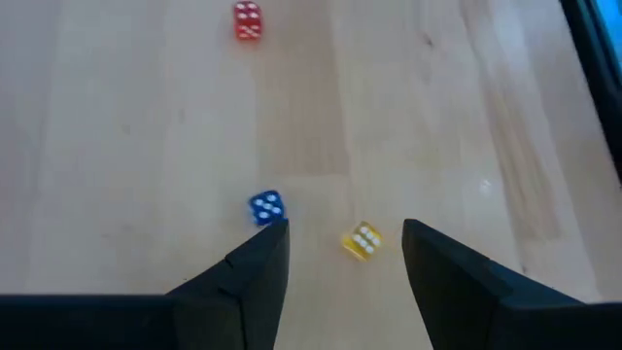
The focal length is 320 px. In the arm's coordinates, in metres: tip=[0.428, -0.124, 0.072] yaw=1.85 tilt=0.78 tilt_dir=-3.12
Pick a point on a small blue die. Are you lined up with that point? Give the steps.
Small blue die: pixel (264, 206)
Spot straight below the gripper: (308, 256)
Offset right in the picture ~ -0.025 m
Offset up in the picture ~ 0.020 m
Picture right, in the arm's axes = (cos(yaw), sin(yaw)) = (cos(1.85), sin(1.85)) = (-0.276, 0.961)
Picture up, in the arm's axes = (-sin(yaw), cos(yaw)) = (-0.961, -0.276)
Move = offset right * picture right + offset up * picture up = -0.025 * (-0.276, 0.961) + 0.020 * (-0.961, -0.276) = (-0.012, -0.030) m
Goal = tip + move = (0.428, -0.124) + (-0.012, -0.030) = (0.416, -0.154) m
Length of the move = sqrt((-0.012)**2 + (-0.030)**2) = 0.032 m
Lined up (within 0.02 m)? 0.032 >= 0.02, so no
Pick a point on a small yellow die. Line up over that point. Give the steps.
Small yellow die: pixel (362, 239)
Spot straight below the gripper: (308, 256)
Offset right in the picture ~ 0.024 m
Offset up in the picture ~ 0.008 m
Picture right, in the arm's axes = (cos(yaw), sin(yaw)) = (cos(1.85), sin(1.85)) = (-0.276, 0.961)
Picture up, in the arm's axes = (-sin(yaw), cos(yaw)) = (-0.961, -0.276)
Move = offset right * picture right + offset up * picture up = 0.024 * (-0.276, 0.961) + 0.008 * (-0.961, -0.276) = (-0.014, 0.021) m
Goal = tip + move = (0.428, -0.124) + (-0.014, 0.021) = (0.414, -0.103) m
Length of the move = sqrt((-0.014)**2 + 0.021**2) = 0.025 m
Already lined up (within 0.02 m)? 0.025 >= 0.02, so no
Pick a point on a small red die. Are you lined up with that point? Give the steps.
Small red die: pixel (248, 20)
Spot straight below the gripper: (308, 256)
Offset right in the picture ~ -0.041 m
Offset up in the picture ~ 0.129 m
Picture right, in the arm's axes = (cos(yaw), sin(yaw)) = (cos(1.85), sin(1.85)) = (-0.276, 0.961)
Picture up, in the arm's axes = (-sin(yaw), cos(yaw)) = (-0.961, -0.276)
Move = offset right * picture right + offset up * picture up = -0.041 * (-0.276, 0.961) + 0.129 * (-0.961, -0.276) = (-0.113, -0.075) m
Goal = tip + move = (0.428, -0.124) + (-0.113, -0.075) = (0.315, -0.199) m
Length of the move = sqrt((-0.113)**2 + (-0.075)**2) = 0.136 m
Lined up (within 0.02 m)? 0.136 >= 0.02, so no
